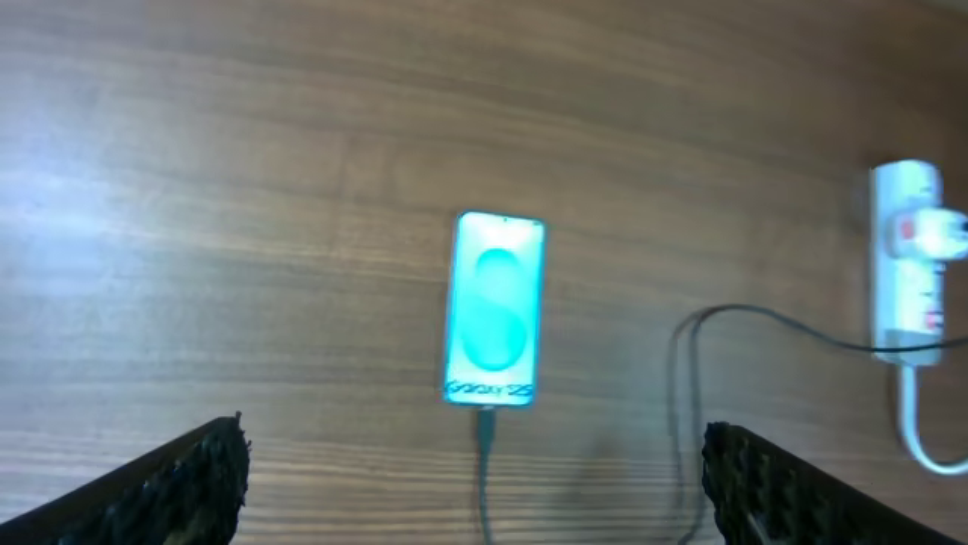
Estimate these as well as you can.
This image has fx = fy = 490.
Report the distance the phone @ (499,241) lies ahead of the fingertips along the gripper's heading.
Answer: About 11.2 in, forward only.
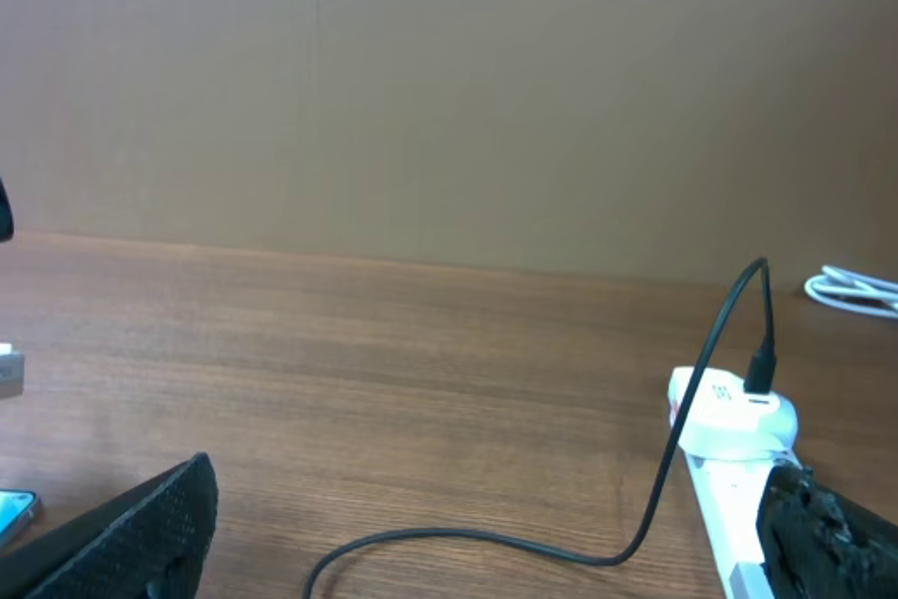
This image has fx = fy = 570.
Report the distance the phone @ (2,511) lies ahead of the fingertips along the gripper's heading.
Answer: About 5.7 in, forward only.
